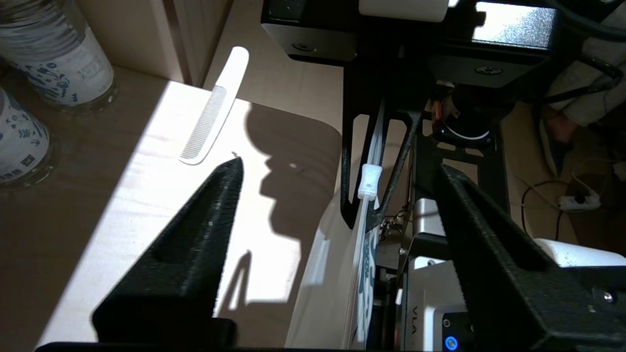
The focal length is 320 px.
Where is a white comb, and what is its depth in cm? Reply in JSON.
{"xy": [212, 110], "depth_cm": 34.7}
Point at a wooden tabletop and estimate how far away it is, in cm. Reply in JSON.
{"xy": [122, 205], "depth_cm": 29.3}
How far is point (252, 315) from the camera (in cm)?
27.8
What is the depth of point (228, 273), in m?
0.287
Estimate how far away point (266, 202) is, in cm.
32.0
